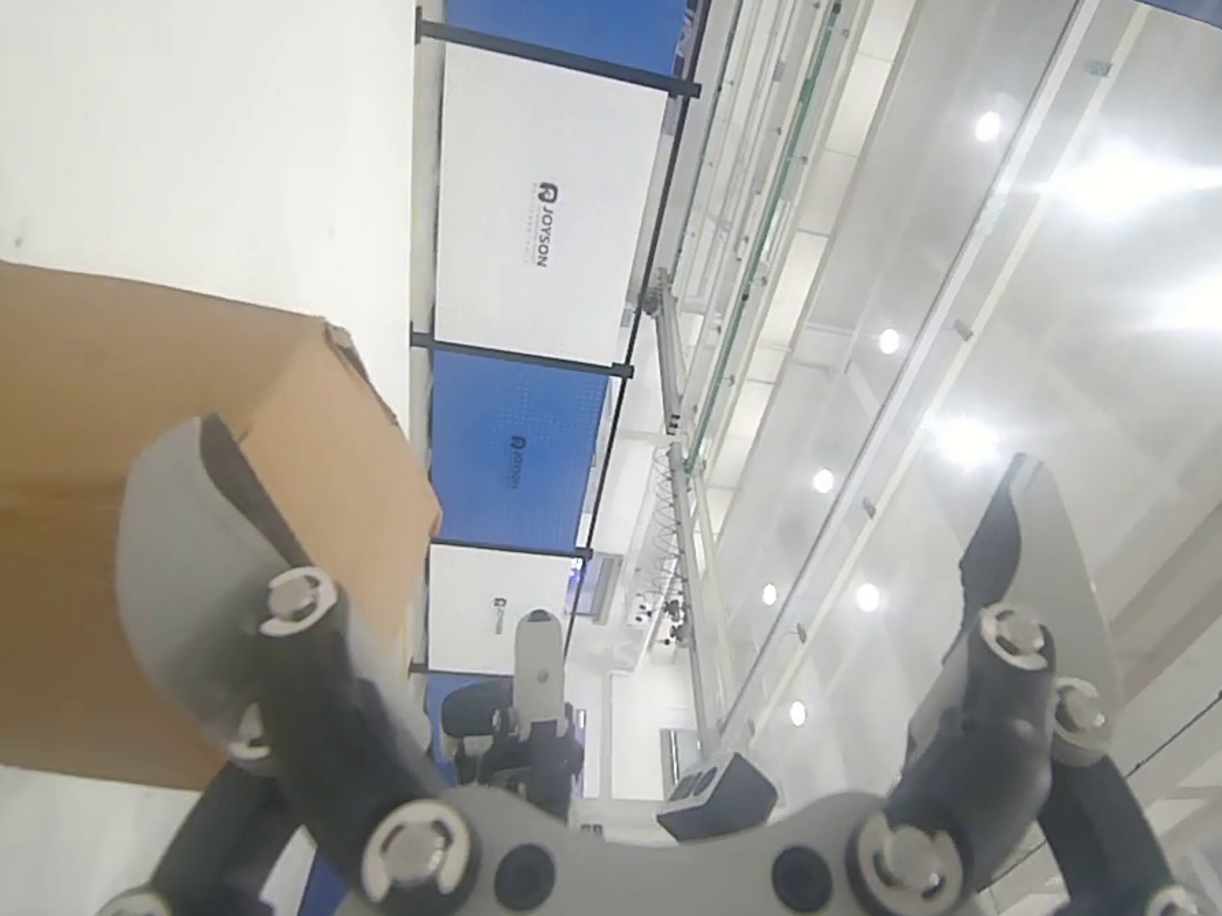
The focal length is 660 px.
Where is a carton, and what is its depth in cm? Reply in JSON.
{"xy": [26, 473], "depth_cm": 10.4}
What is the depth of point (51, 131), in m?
0.16
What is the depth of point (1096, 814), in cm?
7.6
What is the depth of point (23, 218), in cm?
15.5
